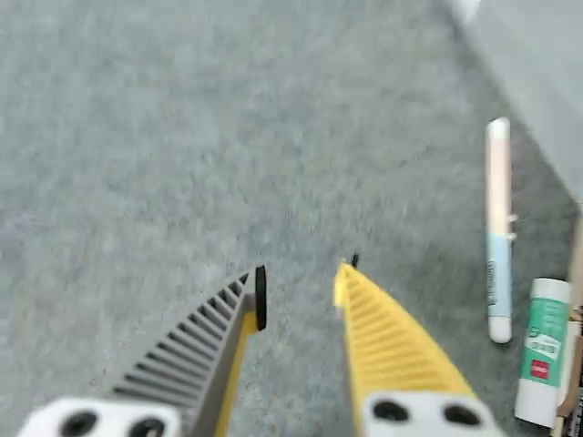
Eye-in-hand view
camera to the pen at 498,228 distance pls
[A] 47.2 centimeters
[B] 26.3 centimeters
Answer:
[B]
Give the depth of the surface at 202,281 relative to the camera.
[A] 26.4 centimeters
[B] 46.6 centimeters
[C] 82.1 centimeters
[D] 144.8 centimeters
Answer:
[A]
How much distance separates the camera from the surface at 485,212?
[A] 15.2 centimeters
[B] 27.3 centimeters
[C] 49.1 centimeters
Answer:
[B]
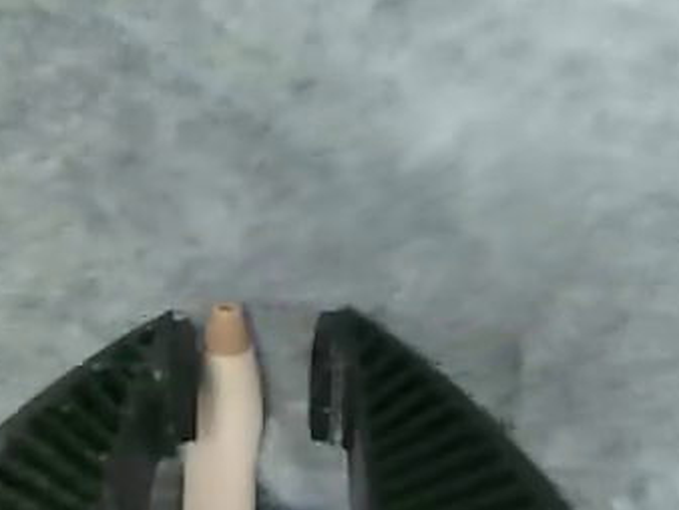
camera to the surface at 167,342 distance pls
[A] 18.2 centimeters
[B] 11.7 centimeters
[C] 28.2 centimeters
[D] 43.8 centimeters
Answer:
[B]
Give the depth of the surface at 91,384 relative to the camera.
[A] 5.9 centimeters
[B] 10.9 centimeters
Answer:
[B]
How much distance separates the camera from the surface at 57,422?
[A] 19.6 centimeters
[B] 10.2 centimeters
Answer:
[B]
